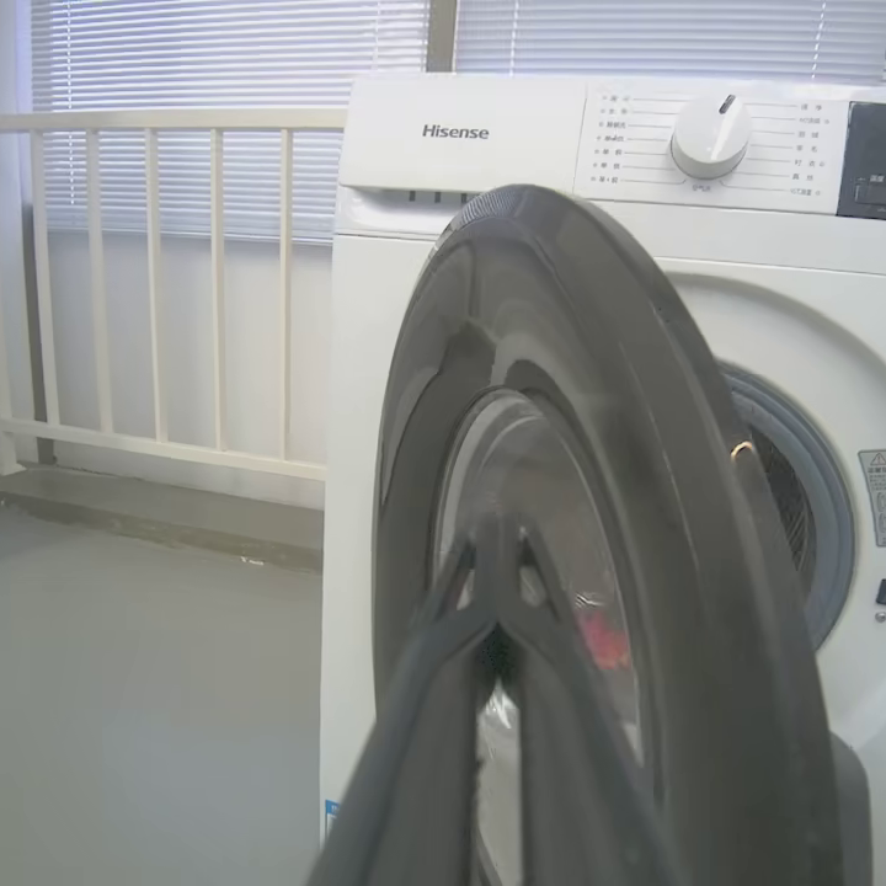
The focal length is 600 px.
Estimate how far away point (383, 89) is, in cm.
46.6
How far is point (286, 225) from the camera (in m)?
1.311
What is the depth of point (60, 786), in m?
0.762
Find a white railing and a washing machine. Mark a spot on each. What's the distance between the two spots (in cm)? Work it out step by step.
White railing: pixel (295, 121), depth ≈ 122.3 cm
Washing machine: pixel (881, 225), depth ≈ 41.4 cm
Offset across the image ≈ 84.2 cm
Depth offset = 122.3 - 41.4 = 80.9 cm
Straight-line distance = sqrt(offset across the image^2 + depth offset^2) = sqrt(84.2^2 + 80.9^2) = 116.8 cm
